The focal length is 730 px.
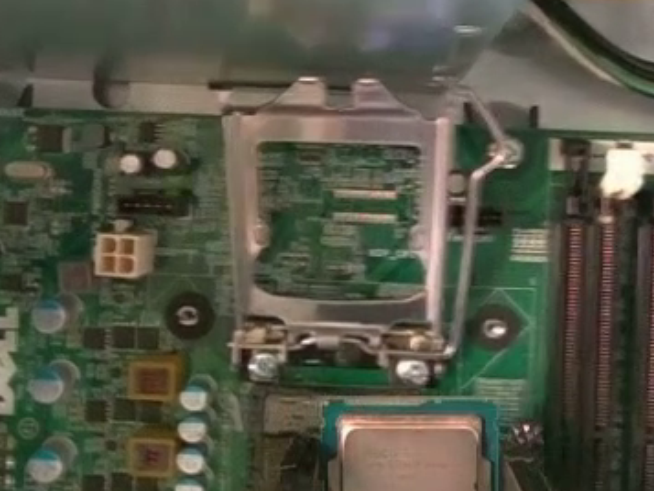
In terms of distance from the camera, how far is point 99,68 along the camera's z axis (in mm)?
169

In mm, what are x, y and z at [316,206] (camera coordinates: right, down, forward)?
(-3, -10, 178)

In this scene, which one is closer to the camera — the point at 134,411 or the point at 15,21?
the point at 15,21

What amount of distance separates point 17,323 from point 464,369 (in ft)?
0.362

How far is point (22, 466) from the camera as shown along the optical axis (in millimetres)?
187

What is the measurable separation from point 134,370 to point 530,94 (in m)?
0.119

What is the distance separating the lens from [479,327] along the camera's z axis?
178 mm

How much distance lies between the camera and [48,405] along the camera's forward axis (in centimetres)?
18.5

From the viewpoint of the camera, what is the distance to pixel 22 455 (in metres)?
0.187

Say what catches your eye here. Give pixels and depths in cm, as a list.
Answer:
- motherboard [59, 261]: 18.2 cm
- cpu [409, 480]: 15.3 cm

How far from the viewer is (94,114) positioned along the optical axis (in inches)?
7.08

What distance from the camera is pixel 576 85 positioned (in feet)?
0.590

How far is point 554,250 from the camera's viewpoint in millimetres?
175

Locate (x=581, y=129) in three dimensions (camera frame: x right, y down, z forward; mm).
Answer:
(65, -30, 181)

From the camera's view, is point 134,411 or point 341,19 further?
point 134,411

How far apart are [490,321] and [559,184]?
3.7 centimetres

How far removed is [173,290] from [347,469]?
6.1 cm

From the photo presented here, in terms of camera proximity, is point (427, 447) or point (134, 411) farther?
point (134, 411)
